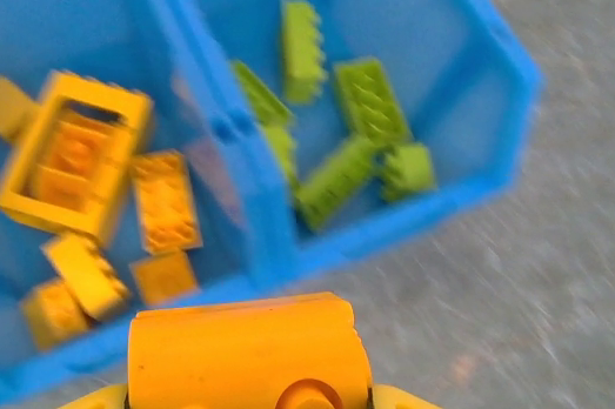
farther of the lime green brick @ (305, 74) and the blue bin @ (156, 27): lime green brick
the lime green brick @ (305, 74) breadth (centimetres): 2.7
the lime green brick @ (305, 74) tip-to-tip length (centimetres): 7.2
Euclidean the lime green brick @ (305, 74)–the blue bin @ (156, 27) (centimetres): 11.3
